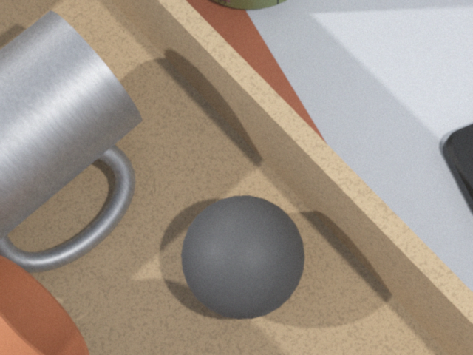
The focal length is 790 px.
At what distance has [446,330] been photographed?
1.155ft

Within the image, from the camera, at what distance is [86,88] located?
1.107ft

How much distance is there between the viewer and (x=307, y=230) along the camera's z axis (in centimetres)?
39.5

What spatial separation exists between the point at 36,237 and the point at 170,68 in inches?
4.41

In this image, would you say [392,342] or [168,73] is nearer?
[392,342]

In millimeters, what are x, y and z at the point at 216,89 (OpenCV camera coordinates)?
(-9, -42, 378)

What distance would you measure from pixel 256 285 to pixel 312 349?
6.2 cm

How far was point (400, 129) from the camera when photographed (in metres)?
0.41

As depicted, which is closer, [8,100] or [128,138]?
[8,100]

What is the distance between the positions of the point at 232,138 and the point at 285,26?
7.1 cm

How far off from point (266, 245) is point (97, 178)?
0.361ft

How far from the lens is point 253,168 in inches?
15.91

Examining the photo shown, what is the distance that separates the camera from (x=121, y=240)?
39.5cm

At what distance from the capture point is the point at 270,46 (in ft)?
1.40

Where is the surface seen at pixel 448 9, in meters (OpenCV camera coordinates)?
(0.116, -0.091, 0.431)

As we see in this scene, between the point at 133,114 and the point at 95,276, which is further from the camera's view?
the point at 95,276

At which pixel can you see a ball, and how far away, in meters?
[242,257], 0.336 meters

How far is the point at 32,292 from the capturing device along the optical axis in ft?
1.16
